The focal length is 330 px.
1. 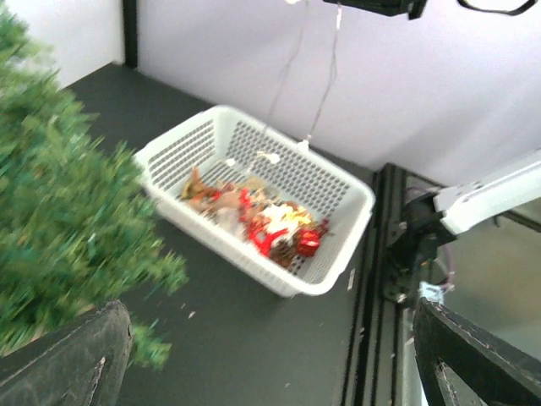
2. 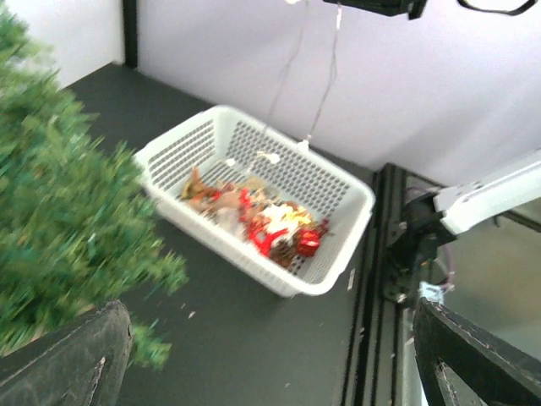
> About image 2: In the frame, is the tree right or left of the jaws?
left
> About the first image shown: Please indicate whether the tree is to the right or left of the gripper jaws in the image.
left
